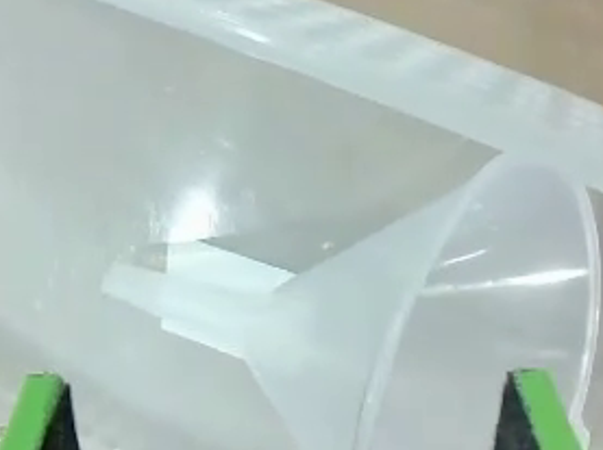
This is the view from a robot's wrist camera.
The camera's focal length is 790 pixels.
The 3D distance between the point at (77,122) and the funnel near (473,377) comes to 137 millimetres.
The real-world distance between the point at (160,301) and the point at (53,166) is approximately 55 millimetres.
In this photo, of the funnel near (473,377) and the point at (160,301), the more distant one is the point at (160,301).
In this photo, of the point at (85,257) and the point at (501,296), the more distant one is the point at (85,257).
